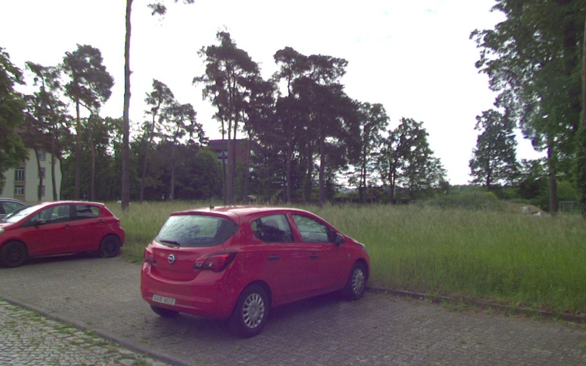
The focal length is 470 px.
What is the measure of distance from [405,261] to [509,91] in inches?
1680

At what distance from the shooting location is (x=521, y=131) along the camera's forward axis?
44.9m

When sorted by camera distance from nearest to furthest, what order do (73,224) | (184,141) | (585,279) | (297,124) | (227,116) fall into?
(585,279) → (73,224) → (227,116) → (297,124) → (184,141)

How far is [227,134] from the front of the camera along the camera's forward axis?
5244cm

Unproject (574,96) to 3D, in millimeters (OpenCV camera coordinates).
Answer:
(15301, -4620, 27477)

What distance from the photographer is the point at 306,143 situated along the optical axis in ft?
184

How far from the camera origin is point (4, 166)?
49657 mm

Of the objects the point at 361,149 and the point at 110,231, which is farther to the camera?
the point at 361,149

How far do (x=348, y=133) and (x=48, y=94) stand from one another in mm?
44183

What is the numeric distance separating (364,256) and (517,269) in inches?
89.5

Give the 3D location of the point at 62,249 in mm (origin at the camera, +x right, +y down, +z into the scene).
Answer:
(-5648, 1591, 11139)

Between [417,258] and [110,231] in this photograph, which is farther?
[110,231]

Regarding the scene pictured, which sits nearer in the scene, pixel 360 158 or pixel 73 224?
pixel 73 224

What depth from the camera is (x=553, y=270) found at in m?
7.32

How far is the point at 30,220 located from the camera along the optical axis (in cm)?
1058

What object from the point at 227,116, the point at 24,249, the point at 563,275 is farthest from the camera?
the point at 227,116

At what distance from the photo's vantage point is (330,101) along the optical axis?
56604mm

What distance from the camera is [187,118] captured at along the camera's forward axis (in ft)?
257

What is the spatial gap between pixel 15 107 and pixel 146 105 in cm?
2697

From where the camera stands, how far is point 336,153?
2169 inches

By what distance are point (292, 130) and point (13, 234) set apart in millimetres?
46860

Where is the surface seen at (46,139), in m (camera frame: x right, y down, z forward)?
(-40.63, -7.09, 74.46)

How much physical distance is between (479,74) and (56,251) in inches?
997
